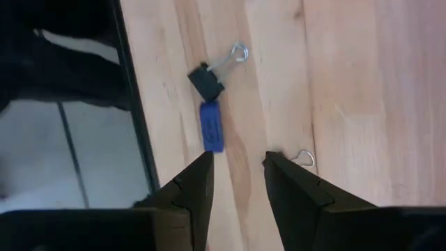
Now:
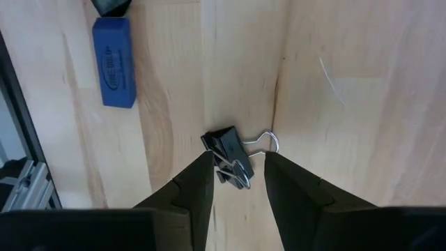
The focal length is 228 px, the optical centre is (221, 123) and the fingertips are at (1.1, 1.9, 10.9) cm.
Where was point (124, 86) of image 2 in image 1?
[218, 140]
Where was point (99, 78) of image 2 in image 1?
[202, 137]
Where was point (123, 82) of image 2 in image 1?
[217, 138]
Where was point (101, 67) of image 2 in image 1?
[204, 130]
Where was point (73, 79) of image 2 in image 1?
[184, 140]
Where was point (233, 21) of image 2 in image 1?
[279, 93]
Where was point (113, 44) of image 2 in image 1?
[211, 116]
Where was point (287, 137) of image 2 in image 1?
[326, 157]
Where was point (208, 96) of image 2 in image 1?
[270, 138]
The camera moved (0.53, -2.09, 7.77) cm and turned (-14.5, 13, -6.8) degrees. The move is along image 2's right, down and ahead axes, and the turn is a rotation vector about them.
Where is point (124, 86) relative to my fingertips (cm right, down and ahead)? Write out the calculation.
Same point in image 1: (218, 140)
Lens distortion: small
Without the rotation = (218, 140) rotated by (14.5, -13, 6.8) degrees = (166, 78)
Shift in x = 166 - 124 = 42 px
Pixels from centre = 166 - 221 = -55 px
Depth = (focal length * move right - pixels from centre * move ahead) / shift = (228 * 0.53 - (-55) * 7.77) / 42 = (120.84 - (-427.35)) / 42 = 548.19 / 42 = 13.1 cm
Right of the camera = (x - centre x) * depth / focal length = (124 - 221) * 13.1 / 228 = -5.6 cm
Down from the camera = (y - centre y) * depth / focal length = (86 - 123) * 13.1 / 228 = -2.1 cm
From the fingertips = (right, down, depth) - fingertips = (-5.6, -2.1, 13.1) - (1.1, 1.9, 10.9) = (-6.7, -4.0, 2.2) cm
If I closed now, would that point be between the fingertips? no
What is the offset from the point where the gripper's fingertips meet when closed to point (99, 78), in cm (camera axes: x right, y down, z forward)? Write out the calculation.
Same point in image 1: (202, 137)
Lens distortion: small
Without the rotation = (202, 137) rotated by (14.5, -13, 6.8) degrees = (149, 72)
Shift in x = 149 - 99 = 50 px
Pixels from centre = 149 - 221 = -72 px
Depth = (focal length * move right - pixels from centre * move ahead) / shift = (228 * 0.53 - (-72) * 7.77) / 50 = (120.84 - (-559.44)) / 50 = 680.28 / 50 = 13.6 cm
Right of the camera = (x - centre x) * depth / focal length = (99 - 221) * 13.6 / 228 = -7.3 cm
Down from the camera = (y - centre y) * depth / focal length = (78 - 123) * 13.6 / 228 = -2.7 cm
From the fingertips = (right, down, depth) - fingertips = (-7.3, -2.7, 13.6) - (1.1, 1.9, 10.9) = (-8.4, -4.6, 2.7) cm
If I closed now, would that point be between the fingertips? no
